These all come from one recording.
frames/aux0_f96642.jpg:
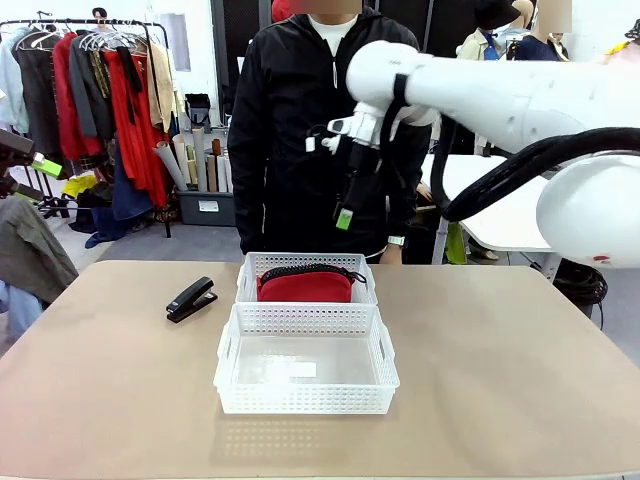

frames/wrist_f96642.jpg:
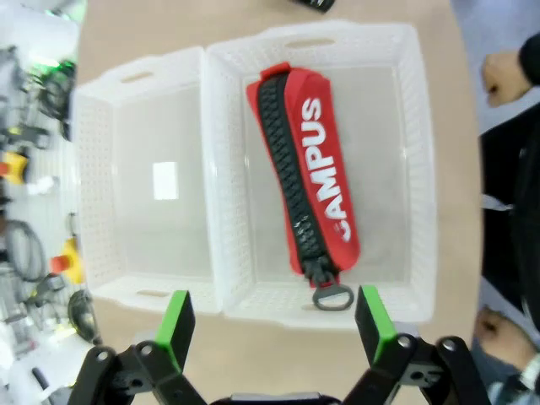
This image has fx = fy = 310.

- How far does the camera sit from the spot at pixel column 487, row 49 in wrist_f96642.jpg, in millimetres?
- 979 mm
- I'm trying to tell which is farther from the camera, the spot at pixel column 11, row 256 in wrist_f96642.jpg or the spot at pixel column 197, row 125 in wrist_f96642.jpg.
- the spot at pixel column 11, row 256 in wrist_f96642.jpg
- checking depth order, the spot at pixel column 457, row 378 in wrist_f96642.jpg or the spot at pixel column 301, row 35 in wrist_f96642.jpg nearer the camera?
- the spot at pixel column 457, row 378 in wrist_f96642.jpg
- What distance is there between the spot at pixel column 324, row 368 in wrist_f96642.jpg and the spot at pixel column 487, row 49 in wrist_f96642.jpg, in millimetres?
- 1418 mm
